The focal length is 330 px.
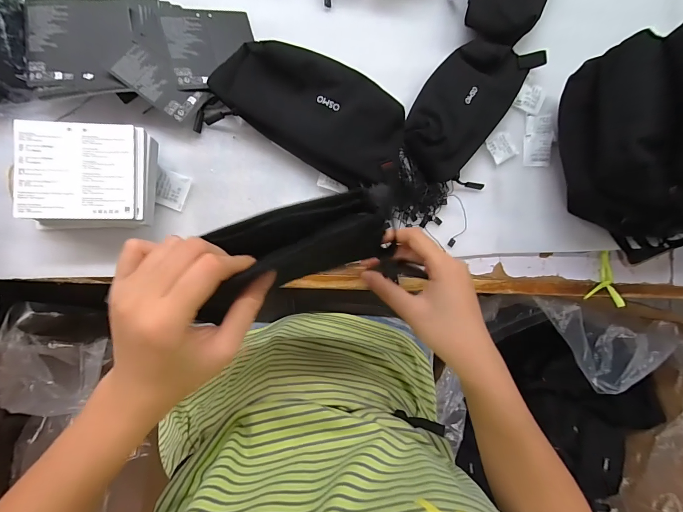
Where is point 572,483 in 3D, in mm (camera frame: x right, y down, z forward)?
(216, 213, 304)

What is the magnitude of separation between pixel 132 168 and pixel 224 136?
10.7 centimetres

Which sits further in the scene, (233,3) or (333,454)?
(233,3)

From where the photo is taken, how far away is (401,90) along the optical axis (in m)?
0.412

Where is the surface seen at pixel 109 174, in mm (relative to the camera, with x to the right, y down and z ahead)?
(-224, -79, 314)

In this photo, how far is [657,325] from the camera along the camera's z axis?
58.7 centimetres

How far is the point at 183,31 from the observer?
36.2 centimetres

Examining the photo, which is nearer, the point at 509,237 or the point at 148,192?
the point at 148,192

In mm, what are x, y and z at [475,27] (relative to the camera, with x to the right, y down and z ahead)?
(170, -289, 412)

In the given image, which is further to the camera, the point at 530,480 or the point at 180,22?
the point at 180,22

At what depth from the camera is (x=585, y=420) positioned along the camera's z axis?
0.809 metres

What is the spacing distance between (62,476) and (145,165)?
26.1 cm

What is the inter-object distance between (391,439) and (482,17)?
491 millimetres

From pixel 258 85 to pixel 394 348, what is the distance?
35.5cm

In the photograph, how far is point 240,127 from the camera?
38.2 centimetres

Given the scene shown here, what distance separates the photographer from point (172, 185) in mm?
365

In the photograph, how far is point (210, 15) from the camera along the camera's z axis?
37.4cm

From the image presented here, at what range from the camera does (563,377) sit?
2.639 ft

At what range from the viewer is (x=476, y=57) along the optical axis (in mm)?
385

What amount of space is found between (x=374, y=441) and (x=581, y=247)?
38.1 centimetres

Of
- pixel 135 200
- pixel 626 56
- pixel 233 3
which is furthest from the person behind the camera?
pixel 233 3

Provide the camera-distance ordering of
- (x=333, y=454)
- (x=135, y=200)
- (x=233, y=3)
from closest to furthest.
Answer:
(x=333, y=454), (x=135, y=200), (x=233, y=3)

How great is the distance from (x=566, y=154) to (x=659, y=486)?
2.701ft
